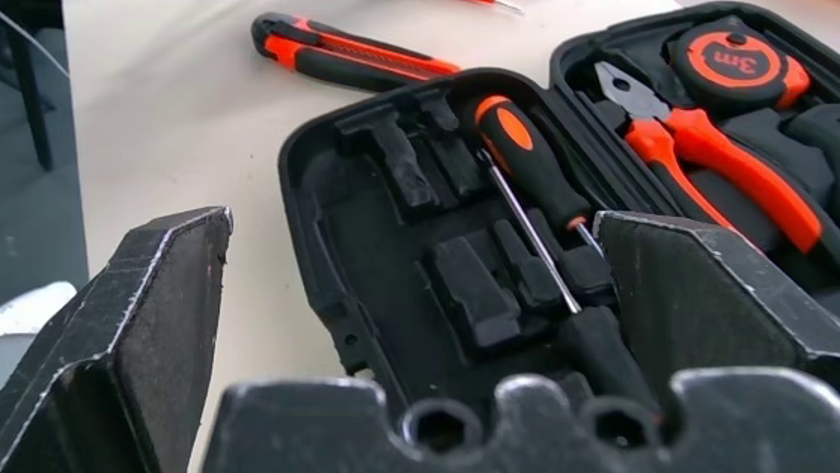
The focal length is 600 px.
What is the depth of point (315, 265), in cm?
24.7
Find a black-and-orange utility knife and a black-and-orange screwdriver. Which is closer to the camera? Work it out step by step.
Black-and-orange utility knife: pixel (316, 50), depth ≈ 35.5 cm
Black-and-orange screwdriver: pixel (514, 140), depth ≈ 28.3 cm
Depths: 28.3 < 35.5
Closer: black-and-orange screwdriver
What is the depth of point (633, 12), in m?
0.387
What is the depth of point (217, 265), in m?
0.097
